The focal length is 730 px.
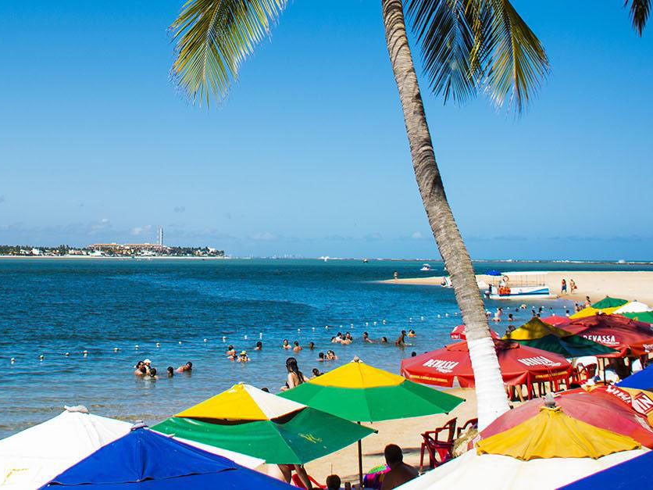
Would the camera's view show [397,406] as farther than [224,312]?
No

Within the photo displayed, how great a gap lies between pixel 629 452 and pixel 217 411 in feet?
13.2

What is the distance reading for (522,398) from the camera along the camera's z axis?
18.2 metres

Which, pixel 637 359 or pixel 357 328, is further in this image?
pixel 357 328

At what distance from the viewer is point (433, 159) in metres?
7.22

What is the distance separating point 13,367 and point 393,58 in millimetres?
21057

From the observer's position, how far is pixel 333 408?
30.8 feet

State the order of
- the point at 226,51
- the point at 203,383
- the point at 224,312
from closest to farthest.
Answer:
the point at 226,51, the point at 203,383, the point at 224,312

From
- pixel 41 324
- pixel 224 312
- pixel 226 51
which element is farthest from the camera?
pixel 224 312

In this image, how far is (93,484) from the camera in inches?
184

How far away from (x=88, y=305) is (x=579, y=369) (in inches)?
1788

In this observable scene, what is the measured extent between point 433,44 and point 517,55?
911 millimetres

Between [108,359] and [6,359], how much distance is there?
12.7 ft

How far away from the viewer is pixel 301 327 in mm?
41558

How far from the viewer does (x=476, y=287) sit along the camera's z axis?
276 inches

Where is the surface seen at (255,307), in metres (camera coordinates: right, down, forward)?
(-5.63, 4.92, 57.26)

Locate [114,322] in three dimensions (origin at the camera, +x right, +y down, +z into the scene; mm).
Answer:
(-12712, 4672, 42437)

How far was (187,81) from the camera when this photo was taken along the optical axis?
24.9 ft

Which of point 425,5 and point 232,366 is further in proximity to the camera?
point 232,366

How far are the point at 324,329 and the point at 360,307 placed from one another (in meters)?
18.5

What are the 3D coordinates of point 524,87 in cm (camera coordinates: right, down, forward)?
(216, -177, 872)

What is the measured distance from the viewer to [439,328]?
4133 cm

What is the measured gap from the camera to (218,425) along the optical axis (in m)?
7.68
